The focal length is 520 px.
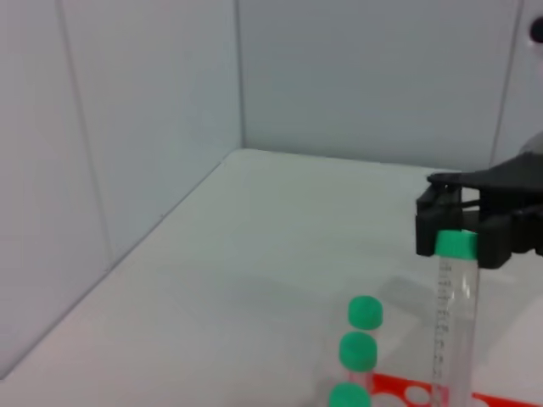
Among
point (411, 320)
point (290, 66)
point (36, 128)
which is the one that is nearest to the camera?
point (36, 128)

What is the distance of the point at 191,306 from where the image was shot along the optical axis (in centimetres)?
50.3

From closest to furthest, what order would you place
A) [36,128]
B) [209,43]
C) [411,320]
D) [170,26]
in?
[36,128] < [411,320] < [170,26] < [209,43]

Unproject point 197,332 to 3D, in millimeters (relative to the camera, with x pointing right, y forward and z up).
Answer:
(-62, 471, -116)

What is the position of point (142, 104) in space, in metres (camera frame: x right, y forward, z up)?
(-0.132, 0.556, 0.108)

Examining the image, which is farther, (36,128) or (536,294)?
(536,294)

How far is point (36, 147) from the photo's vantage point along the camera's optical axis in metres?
0.415

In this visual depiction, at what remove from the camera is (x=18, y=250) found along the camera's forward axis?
41.6 centimetres

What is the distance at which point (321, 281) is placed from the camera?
54.0cm

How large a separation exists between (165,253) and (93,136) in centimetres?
16.1

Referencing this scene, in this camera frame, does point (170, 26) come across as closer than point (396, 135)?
Yes

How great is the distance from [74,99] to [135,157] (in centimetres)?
11.8

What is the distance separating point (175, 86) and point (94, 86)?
0.514 ft

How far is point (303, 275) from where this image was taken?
0.547 metres

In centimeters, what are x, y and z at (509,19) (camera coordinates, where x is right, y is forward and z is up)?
(31.8, 68.0, 24.3)

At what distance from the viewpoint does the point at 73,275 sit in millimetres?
490

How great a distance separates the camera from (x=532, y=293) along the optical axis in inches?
20.60

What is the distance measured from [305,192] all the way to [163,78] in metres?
0.247

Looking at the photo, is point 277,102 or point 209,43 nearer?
point 209,43

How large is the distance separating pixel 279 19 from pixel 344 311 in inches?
18.16

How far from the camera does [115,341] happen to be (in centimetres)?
46.1

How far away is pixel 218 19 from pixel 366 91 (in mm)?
240

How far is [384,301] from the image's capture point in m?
0.511
